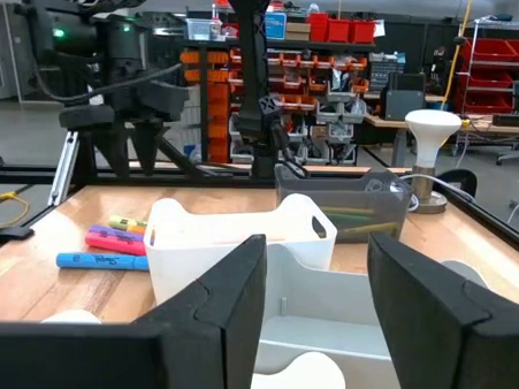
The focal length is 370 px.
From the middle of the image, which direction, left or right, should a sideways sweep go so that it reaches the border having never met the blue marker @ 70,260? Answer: Right.
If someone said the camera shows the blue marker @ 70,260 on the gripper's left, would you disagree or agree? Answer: Agree.
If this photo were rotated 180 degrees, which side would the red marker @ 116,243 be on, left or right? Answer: Right.
